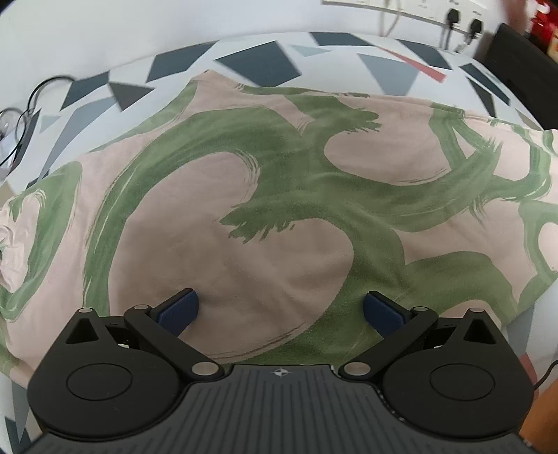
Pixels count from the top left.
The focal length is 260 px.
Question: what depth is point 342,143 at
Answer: About 8.2 in.

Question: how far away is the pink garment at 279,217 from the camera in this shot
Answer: About 6.9 in.

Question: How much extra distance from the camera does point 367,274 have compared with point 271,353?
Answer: About 0.9 in.

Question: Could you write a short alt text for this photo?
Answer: A black two-fingered gripper in front of a wrinkled green and pale pink cloth on a surface patterned with triangles.

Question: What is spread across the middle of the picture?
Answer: It's a rumpled piece of fabric with a green and pale pink pattern.

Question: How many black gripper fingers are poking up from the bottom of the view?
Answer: There are two black gripper fingers.

